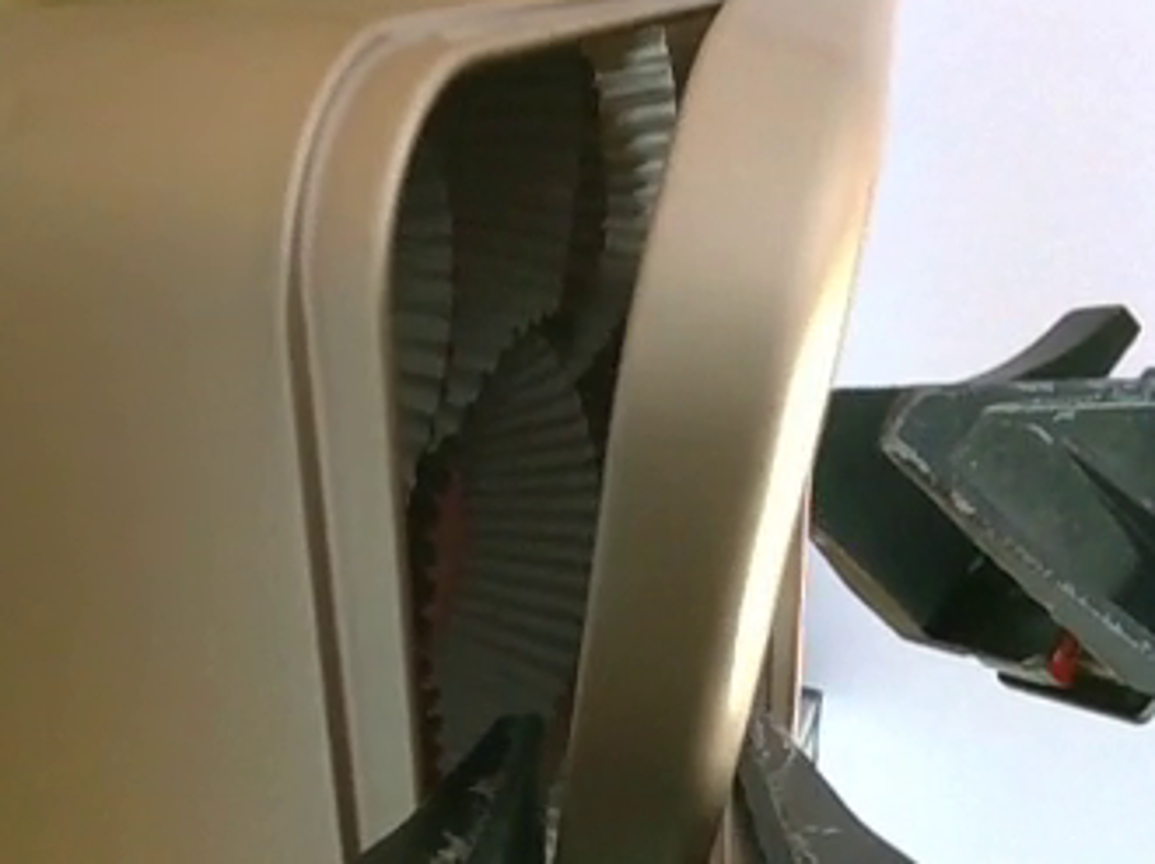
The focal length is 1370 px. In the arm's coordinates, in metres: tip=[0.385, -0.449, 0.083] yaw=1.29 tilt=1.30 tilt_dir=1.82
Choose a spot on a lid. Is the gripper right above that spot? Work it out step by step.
Lid: pixel (768, 176)
Going straight down, the gripper lands at: (90, 663)
Error right in the picture ≈ -0.026 m (measured parallel to the ground, though from here the point appears right of the landing spot)
Error up in the picture ≈ 0.062 m
Picture right, in the arm's axes = (cos(yaw), sin(yaw)) = (cos(1.29), sin(1.29)) = (0.277, 0.961)
Picture up, in the arm's axes = (-sin(yaw), cos(yaw)) = (-0.961, 0.277)
Move = error right * picture right + error up * picture up = -0.026 * (0.277, 0.961) + 0.062 * (-0.961, 0.277) = (-0.067, -0.008) m
Target = tip + move = (0.385, -0.449) + (-0.067, -0.008) = (0.318, -0.457) m
Length of the move = sqrt((-0.067)^2 + (-0.008)^2) = 0.067 m
Lined up (within 0.02 m)? 0.067 >= 0.02, so no
